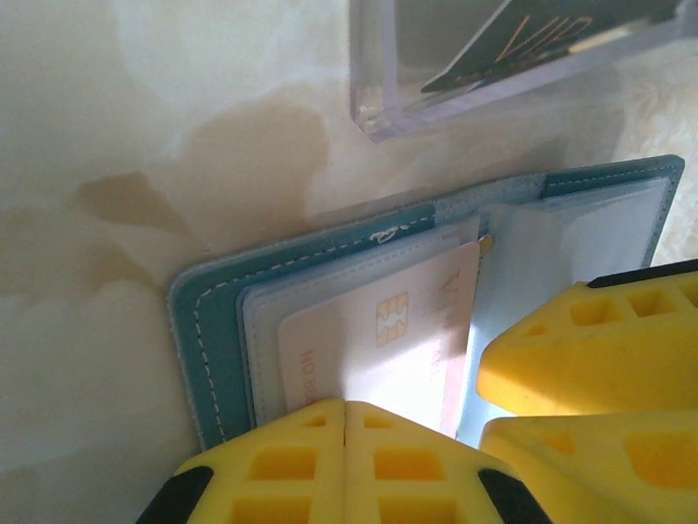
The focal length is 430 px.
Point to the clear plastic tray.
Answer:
(376, 104)

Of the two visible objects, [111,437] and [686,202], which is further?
[686,202]

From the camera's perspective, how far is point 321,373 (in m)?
0.085

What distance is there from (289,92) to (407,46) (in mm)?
26

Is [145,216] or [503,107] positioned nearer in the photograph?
[145,216]

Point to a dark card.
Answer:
(513, 44)

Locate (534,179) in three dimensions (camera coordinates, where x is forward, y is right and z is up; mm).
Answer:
(114, 52, 23)

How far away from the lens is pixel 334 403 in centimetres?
8.7

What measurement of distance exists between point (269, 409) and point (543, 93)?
0.333ft

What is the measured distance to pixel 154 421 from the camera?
7.6 cm

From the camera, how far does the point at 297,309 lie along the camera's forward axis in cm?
7.7

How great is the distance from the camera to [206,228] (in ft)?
0.225

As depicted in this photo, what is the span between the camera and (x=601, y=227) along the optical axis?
0.113 m

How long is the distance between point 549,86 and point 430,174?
45mm

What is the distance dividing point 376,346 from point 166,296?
0.044 m

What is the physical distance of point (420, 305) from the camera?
95 millimetres

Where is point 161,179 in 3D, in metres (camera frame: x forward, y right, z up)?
(0.062, -0.026, 0.012)

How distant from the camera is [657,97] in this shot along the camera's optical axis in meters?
0.152
